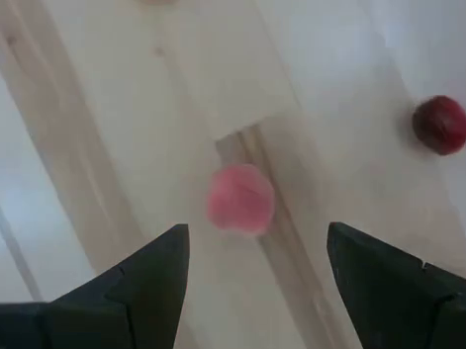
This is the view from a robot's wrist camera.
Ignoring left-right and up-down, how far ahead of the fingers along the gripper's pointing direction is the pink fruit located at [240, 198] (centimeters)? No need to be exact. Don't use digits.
Three centimetres
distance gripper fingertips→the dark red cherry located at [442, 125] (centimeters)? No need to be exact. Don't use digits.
Eight centimetres
